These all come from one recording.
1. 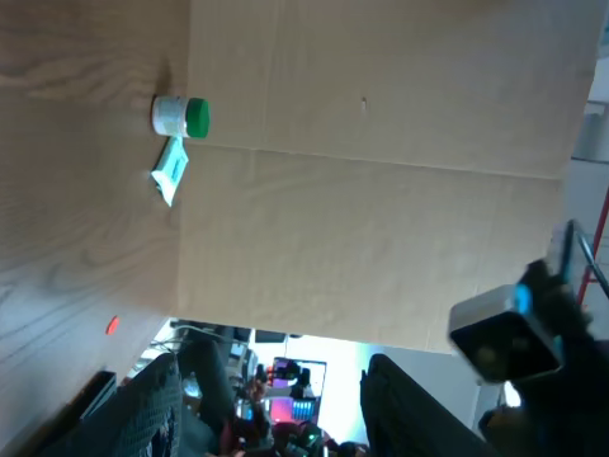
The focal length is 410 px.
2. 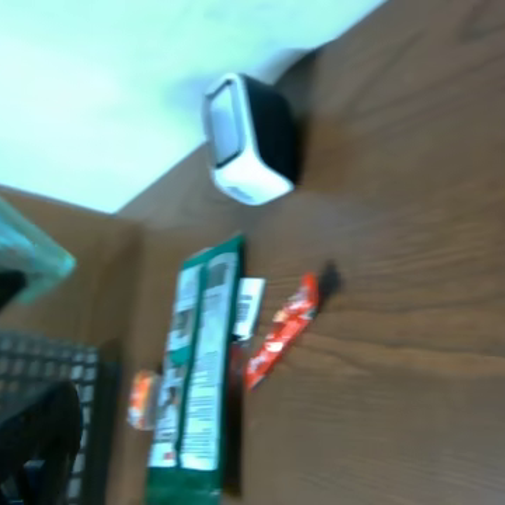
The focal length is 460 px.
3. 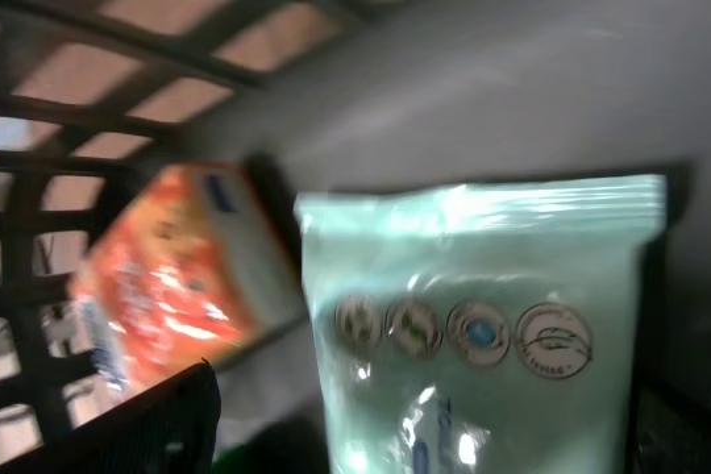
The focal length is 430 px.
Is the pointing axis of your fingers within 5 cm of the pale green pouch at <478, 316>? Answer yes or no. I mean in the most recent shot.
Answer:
yes
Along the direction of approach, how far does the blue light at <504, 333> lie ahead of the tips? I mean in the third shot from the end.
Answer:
about 9.2 cm
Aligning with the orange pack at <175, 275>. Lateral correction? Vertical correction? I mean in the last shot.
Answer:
left by 7.1 cm, then up by 0.6 cm
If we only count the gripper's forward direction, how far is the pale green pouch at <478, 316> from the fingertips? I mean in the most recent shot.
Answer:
about 0.7 cm
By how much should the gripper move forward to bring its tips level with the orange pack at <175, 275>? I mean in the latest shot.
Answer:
about 3.9 cm
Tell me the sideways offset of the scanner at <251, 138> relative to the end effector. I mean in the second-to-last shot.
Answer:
left by 5.2 cm
